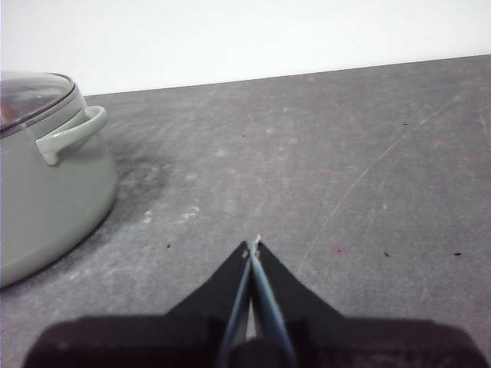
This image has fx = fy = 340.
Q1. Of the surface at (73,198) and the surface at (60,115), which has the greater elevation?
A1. The surface at (60,115)

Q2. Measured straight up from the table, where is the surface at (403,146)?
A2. 0 mm

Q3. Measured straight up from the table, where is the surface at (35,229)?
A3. 55 mm

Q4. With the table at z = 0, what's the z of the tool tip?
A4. 123 mm

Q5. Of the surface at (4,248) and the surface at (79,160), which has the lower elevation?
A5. The surface at (4,248)

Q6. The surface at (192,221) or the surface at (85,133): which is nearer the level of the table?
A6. The surface at (192,221)

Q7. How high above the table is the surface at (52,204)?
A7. 67 mm

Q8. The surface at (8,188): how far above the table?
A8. 96 mm

